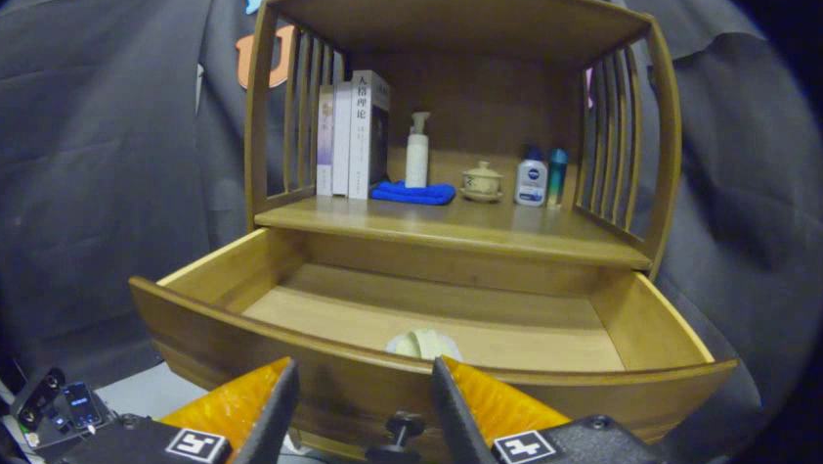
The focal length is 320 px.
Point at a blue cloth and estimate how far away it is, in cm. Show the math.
Location: (423, 196)
Endpoints: (373, 190), (453, 195)
Size in pixels = sqrt((453 - 373)^2 + (195 - 190)^2) = 80 px
Physical size: about 14.6 cm
Distance from the camera = focal length * physical size / size in pixels = 320 * 14.6 / 80 = 58.4 cm
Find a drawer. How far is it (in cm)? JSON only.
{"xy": [566, 328], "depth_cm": 34.0}
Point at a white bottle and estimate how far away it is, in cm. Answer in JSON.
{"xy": [418, 142], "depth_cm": 60.6}
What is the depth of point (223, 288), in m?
0.322
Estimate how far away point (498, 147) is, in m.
0.606
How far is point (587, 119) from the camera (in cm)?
48.5
